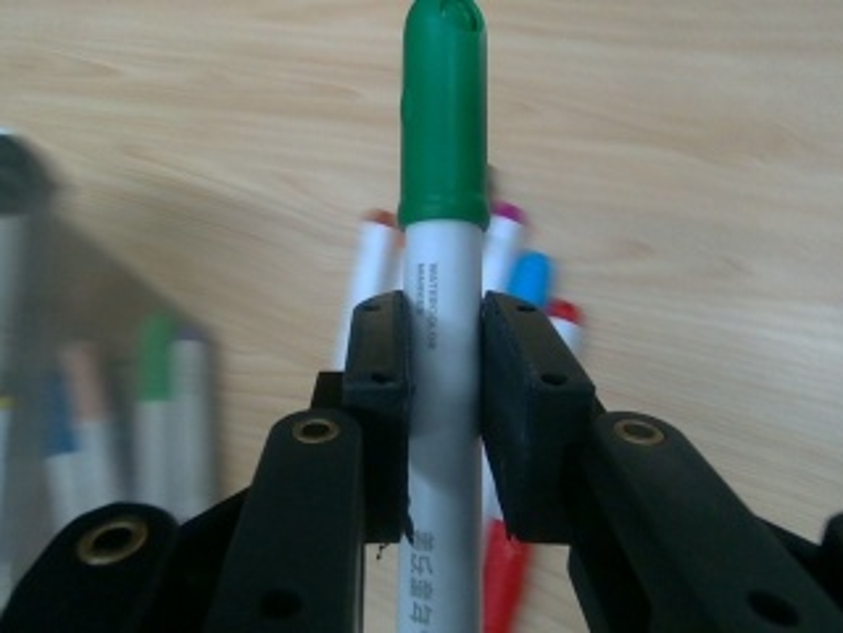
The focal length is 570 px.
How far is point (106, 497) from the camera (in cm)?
25.0
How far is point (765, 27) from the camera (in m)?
0.26
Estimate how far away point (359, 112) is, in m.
0.31
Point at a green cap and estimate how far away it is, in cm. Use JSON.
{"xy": [443, 35], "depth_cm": 10.6}
